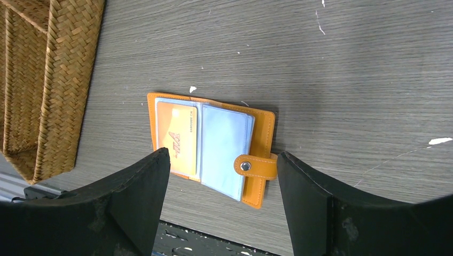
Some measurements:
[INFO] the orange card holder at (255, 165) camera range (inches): 8
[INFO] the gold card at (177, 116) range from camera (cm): 27
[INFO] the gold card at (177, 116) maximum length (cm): 9
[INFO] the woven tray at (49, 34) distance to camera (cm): 25
